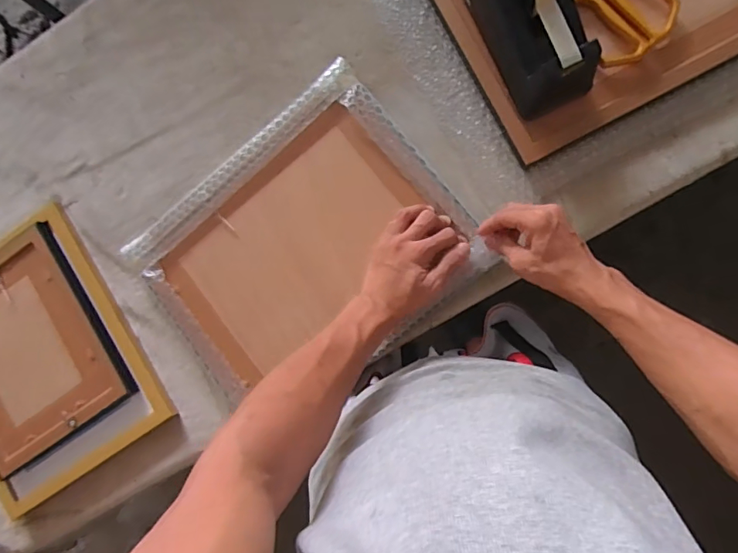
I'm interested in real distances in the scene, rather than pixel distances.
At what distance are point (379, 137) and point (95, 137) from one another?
38.9 centimetres

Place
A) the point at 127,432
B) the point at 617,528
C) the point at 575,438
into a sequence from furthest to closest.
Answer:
the point at 127,432 > the point at 575,438 > the point at 617,528

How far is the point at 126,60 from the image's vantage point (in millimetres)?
638

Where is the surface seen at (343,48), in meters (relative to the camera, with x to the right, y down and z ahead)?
(-0.031, -0.282, 0.587)

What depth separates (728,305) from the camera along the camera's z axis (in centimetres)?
113.4

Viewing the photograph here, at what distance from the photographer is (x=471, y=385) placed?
1.366 ft

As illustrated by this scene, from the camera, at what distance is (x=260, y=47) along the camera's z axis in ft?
1.987

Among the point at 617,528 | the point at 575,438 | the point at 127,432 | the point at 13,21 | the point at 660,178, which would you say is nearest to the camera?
the point at 617,528

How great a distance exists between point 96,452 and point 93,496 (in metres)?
0.054

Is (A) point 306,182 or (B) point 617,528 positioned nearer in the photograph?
(B) point 617,528

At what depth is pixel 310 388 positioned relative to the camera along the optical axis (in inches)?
14.43

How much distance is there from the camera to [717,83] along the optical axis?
516 mm

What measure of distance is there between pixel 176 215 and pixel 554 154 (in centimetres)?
45.9

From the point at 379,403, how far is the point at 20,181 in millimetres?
588

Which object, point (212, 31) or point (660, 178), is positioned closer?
point (660, 178)

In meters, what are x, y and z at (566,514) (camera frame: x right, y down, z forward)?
(0.094, 0.113, 0.226)

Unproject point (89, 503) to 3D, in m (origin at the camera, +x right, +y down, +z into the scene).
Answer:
(-0.360, 0.293, 0.612)

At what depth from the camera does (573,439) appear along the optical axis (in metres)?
0.323

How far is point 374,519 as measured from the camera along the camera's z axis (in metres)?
0.253

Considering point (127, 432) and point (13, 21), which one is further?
point (13, 21)

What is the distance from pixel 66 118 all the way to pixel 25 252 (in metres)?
0.189

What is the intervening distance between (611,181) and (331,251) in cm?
32.8

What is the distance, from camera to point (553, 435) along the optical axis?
315mm
